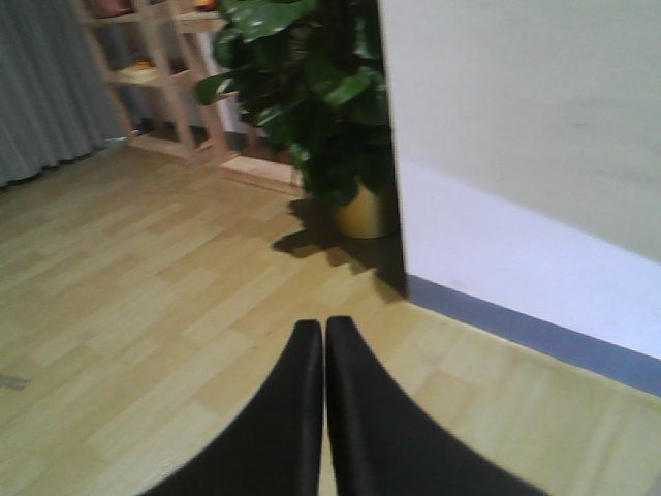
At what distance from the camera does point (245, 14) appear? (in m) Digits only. 1.3
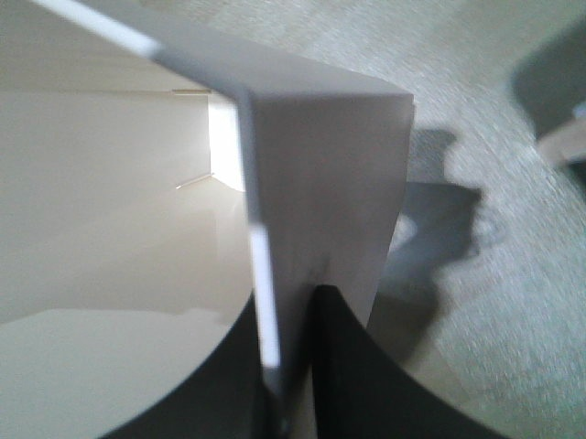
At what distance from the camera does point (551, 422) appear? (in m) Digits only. 0.7
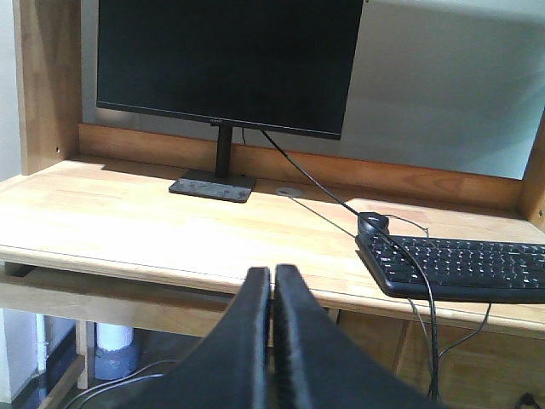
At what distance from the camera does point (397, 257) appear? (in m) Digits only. 0.7
